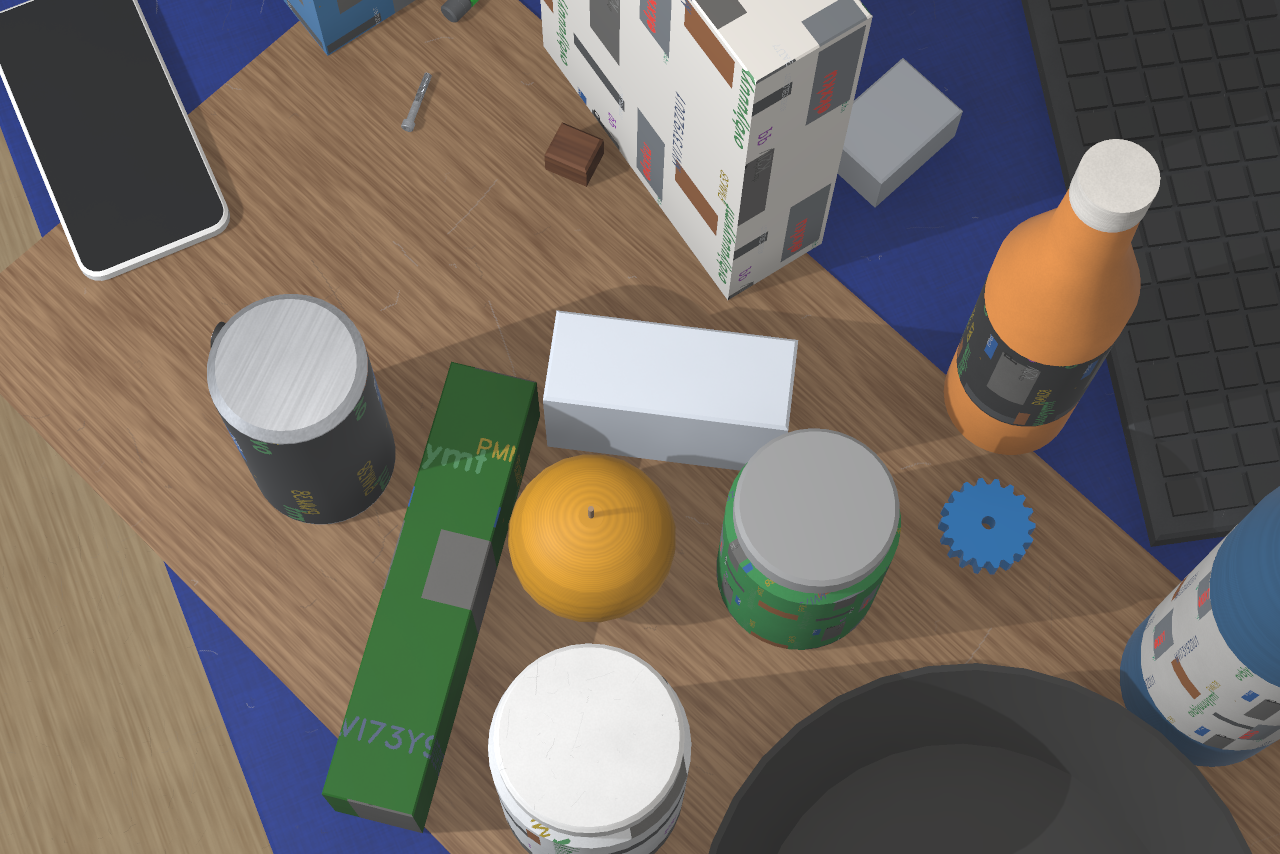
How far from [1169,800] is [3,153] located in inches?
54.95

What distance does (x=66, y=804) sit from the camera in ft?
5.689

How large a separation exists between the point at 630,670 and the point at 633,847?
3.07 inches

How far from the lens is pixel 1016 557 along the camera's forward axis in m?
0.944

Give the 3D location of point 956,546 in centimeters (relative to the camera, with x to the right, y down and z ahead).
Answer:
(14.4, 5.4, 93.9)

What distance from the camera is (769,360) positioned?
0.910 meters

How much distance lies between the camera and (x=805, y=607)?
85.7 cm

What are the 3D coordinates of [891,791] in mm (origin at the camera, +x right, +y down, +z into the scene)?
(110, 160, 909)

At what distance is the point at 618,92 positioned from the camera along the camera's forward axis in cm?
96.2

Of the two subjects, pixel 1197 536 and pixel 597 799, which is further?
pixel 1197 536

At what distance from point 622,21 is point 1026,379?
0.232 meters

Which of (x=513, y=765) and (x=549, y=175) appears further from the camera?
(x=549, y=175)

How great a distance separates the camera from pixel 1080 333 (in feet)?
2.724

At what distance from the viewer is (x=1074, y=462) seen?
0.967m

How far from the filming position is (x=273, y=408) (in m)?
0.840

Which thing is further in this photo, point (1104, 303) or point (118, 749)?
point (118, 749)

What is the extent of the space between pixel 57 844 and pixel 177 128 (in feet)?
2.972
